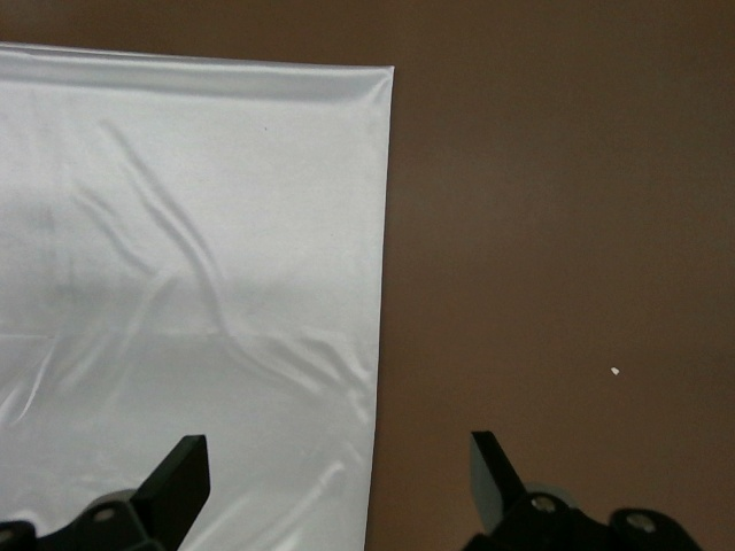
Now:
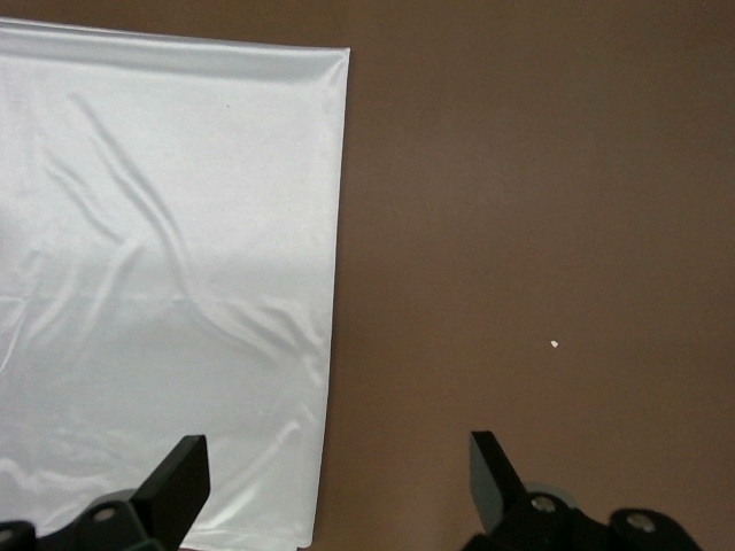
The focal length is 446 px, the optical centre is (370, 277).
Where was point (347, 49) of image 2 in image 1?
[391, 67]
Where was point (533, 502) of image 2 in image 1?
on the gripper
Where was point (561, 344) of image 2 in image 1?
[622, 371]
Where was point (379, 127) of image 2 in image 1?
[425, 147]
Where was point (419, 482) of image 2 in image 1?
[474, 525]
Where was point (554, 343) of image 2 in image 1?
[614, 370]
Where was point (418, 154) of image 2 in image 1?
[467, 174]
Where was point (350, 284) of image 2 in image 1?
[397, 312]
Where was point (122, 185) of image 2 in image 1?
[154, 213]
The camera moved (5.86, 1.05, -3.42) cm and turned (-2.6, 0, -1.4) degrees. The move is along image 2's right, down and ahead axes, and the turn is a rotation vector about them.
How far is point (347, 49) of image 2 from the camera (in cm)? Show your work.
Same point in image 1: (391, 67)
Lens distortion: small
Without the rotation = (391, 67) rotated by (2.6, 0, 1.4) degrees = (397, 42)
Parallax in x = 397 - 347 = 50 px
Pixels from centre = 397 - 370 = 27 px
Depth = (focal length × move right - pixels from centre × move ahead) / parallax = (446 × 5.86 - 27 × (-3.42)) / 50 = (2613.56 - (-92.34)) / 50 = 2705.9 / 50 = 54.1 cm
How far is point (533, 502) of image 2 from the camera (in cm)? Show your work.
Same point in image 1: it moves with the camera, so can't triangulate
Estimated depth ≈ 10.5 cm
